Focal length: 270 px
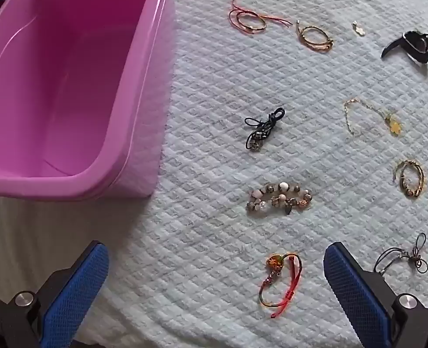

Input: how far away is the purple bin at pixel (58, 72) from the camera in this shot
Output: 389 millimetres
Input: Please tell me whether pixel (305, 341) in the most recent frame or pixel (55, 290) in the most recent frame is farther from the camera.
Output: pixel (305, 341) in the most recent frame
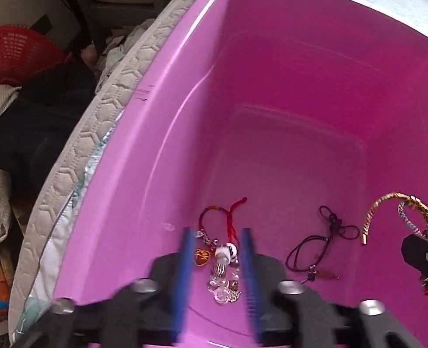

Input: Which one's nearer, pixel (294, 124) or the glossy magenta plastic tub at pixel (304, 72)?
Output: the glossy magenta plastic tub at pixel (304, 72)
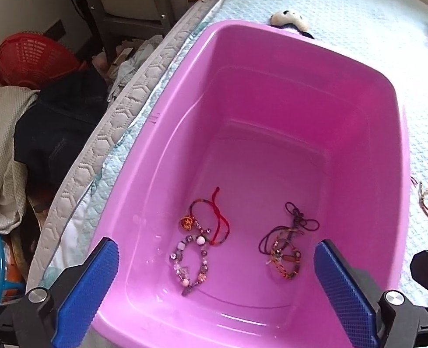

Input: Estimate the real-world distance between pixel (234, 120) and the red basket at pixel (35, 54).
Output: 713 millimetres
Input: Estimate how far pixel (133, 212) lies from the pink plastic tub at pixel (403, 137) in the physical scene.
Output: 283 millimetres
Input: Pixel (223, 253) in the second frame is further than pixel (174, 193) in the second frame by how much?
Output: 63 millimetres
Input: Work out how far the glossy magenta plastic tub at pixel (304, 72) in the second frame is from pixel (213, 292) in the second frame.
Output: 265 millimetres
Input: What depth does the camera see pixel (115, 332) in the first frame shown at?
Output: 303 millimetres
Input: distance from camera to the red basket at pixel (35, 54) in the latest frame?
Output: 663 millimetres
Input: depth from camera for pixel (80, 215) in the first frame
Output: 344 millimetres
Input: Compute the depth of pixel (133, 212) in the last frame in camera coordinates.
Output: 233 millimetres
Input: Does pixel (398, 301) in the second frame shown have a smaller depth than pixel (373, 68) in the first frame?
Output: yes
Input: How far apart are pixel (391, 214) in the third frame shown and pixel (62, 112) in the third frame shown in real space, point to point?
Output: 717 millimetres
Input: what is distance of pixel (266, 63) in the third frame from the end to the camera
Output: 384 millimetres
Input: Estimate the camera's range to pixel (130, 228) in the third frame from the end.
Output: 337 millimetres
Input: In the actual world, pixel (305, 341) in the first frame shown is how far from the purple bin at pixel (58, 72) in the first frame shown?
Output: 565 millimetres
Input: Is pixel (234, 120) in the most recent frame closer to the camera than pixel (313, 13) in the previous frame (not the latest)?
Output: no
